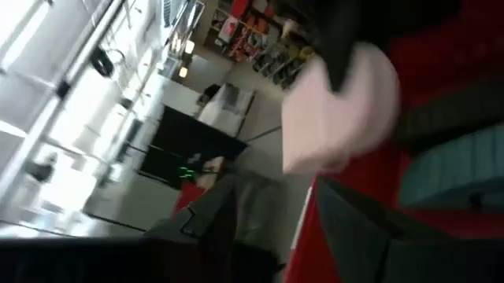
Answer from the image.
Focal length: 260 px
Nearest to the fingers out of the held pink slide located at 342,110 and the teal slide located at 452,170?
the held pink slide
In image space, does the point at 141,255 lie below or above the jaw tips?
below
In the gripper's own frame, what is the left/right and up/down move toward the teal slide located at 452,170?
right: 11.3 inches, then down: 4.4 inches
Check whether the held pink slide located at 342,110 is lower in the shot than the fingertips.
no
